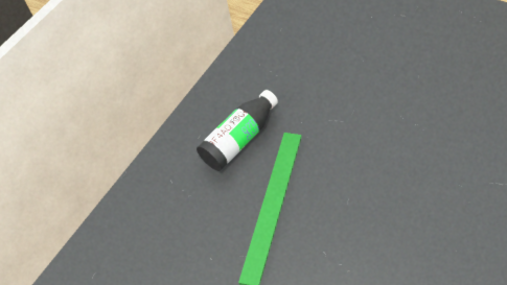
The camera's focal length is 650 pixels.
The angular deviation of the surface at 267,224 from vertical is 90 degrees.
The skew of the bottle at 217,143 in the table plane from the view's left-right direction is 49 degrees.
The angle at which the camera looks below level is 54 degrees.
